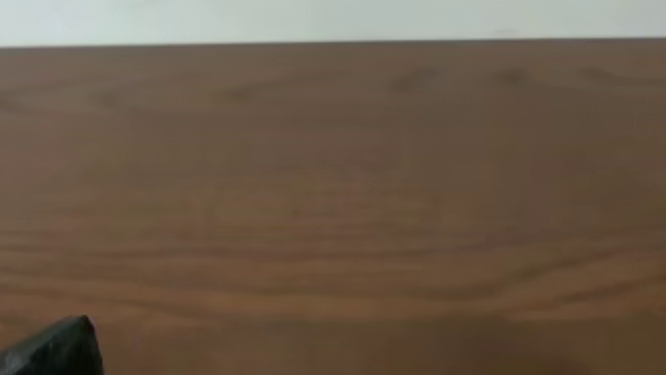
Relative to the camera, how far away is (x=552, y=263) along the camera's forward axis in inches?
13.78

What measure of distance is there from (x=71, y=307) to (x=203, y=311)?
2.69 inches

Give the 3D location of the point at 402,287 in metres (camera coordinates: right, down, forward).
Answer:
(0.037, 0.052, 0.347)

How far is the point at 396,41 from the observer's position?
0.609 m

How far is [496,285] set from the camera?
34.0 cm

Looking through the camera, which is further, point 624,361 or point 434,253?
point 434,253

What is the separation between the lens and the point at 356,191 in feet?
1.375

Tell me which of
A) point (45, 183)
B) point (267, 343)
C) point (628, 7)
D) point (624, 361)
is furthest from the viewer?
point (628, 7)

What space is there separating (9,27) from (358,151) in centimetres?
38.9

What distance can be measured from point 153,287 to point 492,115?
0.270 metres

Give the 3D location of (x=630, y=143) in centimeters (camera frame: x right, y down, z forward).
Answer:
(21.2, -3.1, 44.1)

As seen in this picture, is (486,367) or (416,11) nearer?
(486,367)

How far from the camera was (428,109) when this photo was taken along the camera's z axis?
1.636 feet

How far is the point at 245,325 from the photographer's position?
0.335 metres

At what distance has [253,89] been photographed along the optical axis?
546 mm

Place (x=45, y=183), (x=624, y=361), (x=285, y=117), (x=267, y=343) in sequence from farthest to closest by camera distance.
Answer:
(x=285, y=117) > (x=45, y=183) > (x=267, y=343) > (x=624, y=361)

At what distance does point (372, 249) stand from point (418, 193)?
0.194 ft

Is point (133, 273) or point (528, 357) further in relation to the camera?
point (133, 273)

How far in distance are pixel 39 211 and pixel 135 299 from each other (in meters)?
0.115

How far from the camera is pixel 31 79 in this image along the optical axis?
0.587 meters

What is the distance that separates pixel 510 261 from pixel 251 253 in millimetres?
144

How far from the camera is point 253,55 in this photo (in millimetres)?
600

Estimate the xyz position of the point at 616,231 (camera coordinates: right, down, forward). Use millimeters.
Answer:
(166, 26, 367)
